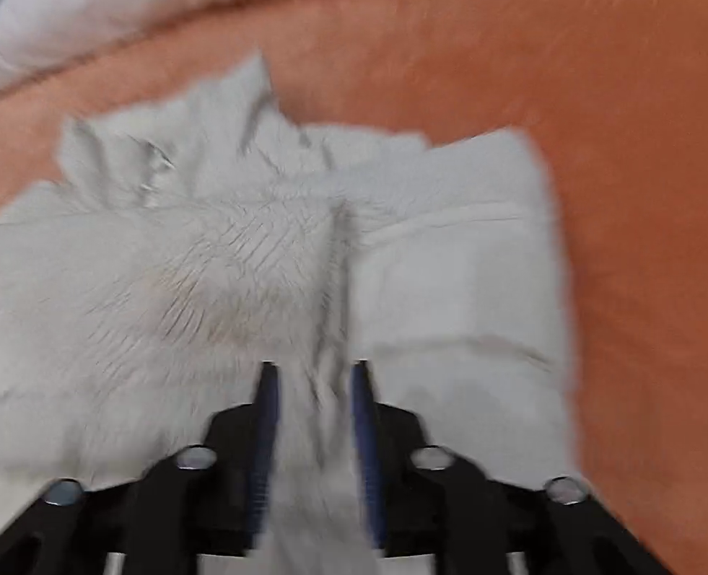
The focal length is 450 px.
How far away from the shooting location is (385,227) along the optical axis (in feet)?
0.683

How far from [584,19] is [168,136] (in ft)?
1.498

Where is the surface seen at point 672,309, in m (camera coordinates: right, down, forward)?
(0.183, 0.015, 0.208)

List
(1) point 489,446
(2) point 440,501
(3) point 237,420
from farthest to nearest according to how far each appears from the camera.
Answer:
1. (1) point 489,446
2. (3) point 237,420
3. (2) point 440,501

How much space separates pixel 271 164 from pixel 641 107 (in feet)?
1.014

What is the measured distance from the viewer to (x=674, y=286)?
0.215 metres

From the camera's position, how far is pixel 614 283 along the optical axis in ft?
0.738

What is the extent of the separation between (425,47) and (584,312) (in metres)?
0.306

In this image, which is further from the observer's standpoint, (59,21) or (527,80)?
(59,21)

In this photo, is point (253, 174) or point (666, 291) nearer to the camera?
point (666, 291)

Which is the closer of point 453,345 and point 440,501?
point 440,501

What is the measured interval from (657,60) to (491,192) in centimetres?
31.9

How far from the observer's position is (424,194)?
0.720ft

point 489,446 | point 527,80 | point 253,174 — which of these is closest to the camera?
point 489,446

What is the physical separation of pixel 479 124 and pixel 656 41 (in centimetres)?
28.2

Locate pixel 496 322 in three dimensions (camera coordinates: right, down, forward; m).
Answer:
(0.062, 0.016, 0.186)

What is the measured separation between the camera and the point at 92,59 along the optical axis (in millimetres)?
618

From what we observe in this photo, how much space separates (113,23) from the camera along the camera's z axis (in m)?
0.574

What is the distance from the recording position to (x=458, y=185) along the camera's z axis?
0.223 metres

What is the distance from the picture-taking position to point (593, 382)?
0.200 meters

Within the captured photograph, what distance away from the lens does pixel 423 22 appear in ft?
1.389

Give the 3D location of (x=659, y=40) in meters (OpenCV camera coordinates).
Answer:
(0.349, -0.263, 0.351)

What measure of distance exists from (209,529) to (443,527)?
0.040 m
